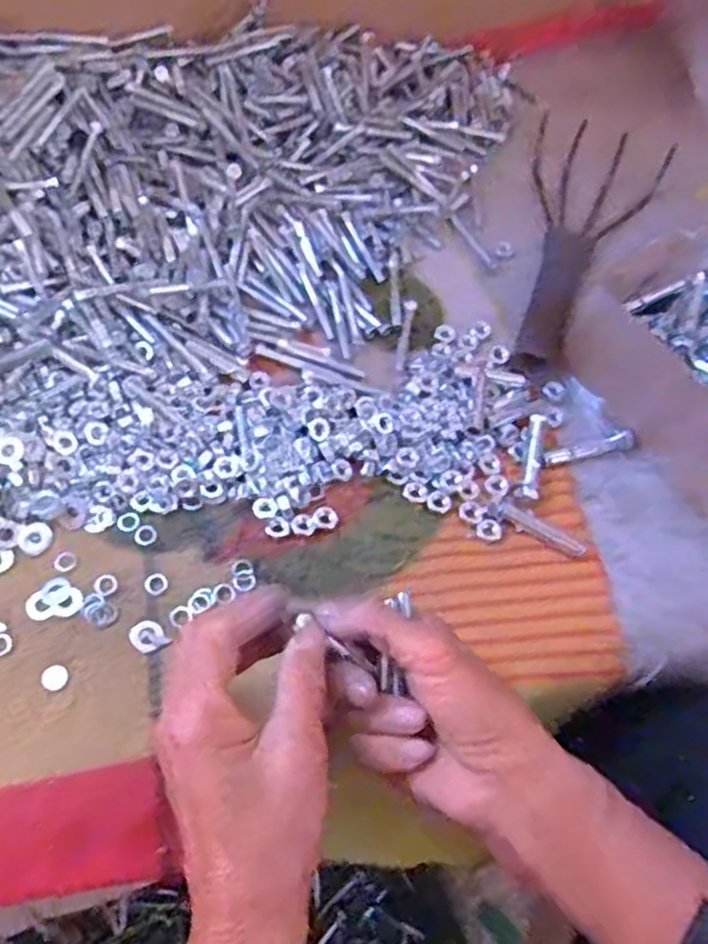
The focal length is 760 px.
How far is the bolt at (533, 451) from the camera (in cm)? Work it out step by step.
Opposite edges: (539, 413), (526, 497)
Real size ≈ 5.0 cm
Size in pixels = sqrt((539 - 526)^2 + (497 - 413)^2) = 85 px
Distance = focal length * real size / size in pixels = 760 * 5.0 / 85 = 44.7 cm
